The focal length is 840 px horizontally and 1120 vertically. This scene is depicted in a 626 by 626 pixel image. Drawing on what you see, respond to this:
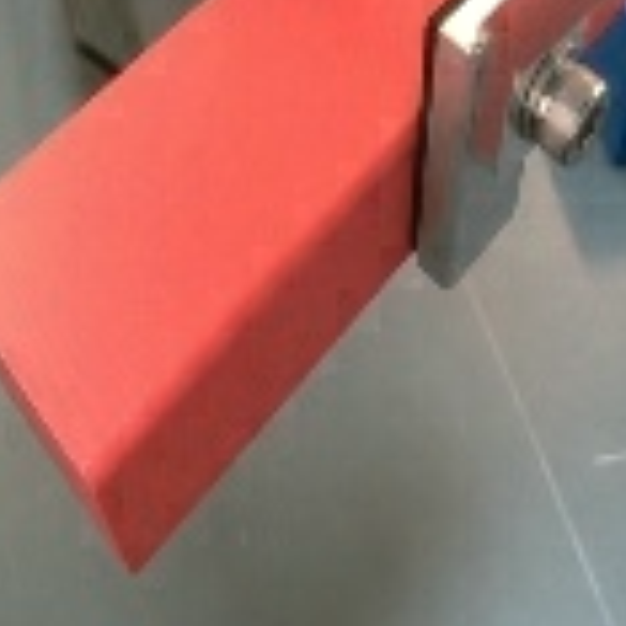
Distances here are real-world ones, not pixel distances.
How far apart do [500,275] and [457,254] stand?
199mm

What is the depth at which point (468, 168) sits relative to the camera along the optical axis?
12.2 centimetres

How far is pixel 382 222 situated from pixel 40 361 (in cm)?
5.4

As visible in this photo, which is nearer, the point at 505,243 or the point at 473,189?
the point at 473,189

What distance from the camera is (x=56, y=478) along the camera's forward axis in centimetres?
29.0

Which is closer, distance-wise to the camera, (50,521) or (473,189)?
(473,189)

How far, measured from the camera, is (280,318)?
0.12 meters

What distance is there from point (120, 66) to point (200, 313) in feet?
0.85

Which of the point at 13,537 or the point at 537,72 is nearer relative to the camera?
the point at 537,72

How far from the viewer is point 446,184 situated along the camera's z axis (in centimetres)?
12.5

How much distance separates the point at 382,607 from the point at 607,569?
0.07 metres

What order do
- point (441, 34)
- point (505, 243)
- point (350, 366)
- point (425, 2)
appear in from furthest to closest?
1. point (505, 243)
2. point (350, 366)
3. point (425, 2)
4. point (441, 34)

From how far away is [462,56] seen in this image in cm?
10.8

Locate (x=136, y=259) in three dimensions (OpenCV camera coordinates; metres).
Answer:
(-0.024, -0.006, 0.115)

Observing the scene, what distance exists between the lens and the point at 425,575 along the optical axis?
0.28m

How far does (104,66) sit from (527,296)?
0.19 m

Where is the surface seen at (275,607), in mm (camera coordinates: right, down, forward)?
(-12, 71, 270)

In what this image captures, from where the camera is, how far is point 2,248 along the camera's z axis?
0.12 meters

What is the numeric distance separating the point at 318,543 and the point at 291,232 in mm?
176

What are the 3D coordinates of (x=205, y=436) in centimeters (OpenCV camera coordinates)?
(-1.5, 1.3, 11.8)

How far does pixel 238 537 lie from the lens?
0.920ft

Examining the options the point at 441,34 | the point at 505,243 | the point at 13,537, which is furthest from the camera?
the point at 505,243

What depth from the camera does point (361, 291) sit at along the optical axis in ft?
0.45
